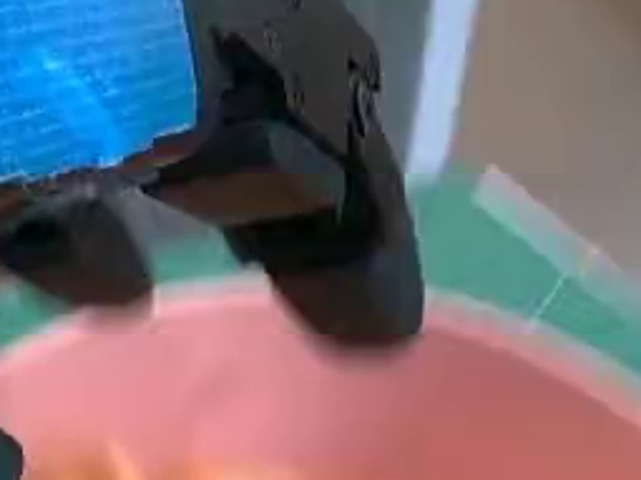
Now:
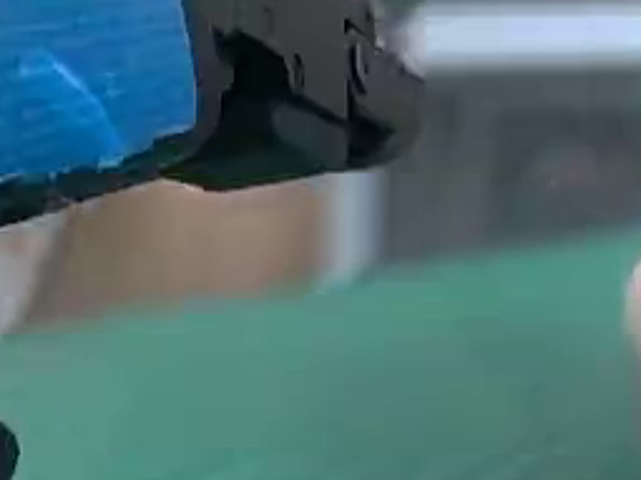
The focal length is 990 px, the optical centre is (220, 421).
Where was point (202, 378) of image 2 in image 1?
out of view
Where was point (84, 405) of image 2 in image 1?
out of view
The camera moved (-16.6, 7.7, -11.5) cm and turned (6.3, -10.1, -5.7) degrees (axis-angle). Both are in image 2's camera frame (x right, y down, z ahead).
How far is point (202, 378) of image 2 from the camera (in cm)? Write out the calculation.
Same point in image 1: out of view, so can't triangulate
Depth by eye ≈ 45.6 cm
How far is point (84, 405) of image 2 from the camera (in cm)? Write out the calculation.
Same point in image 1: out of view, so can't triangulate
Depth by eye ≈ 44.4 cm
